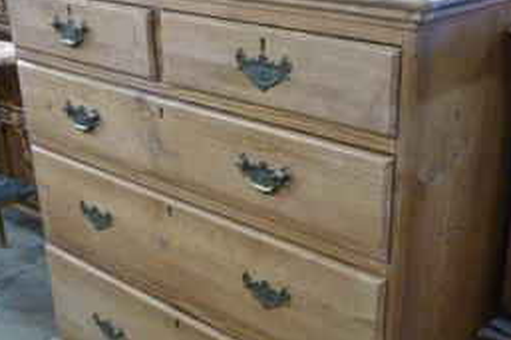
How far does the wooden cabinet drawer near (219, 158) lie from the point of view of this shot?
The wooden cabinet drawer near (219, 158) sits about 185.5 cm away.

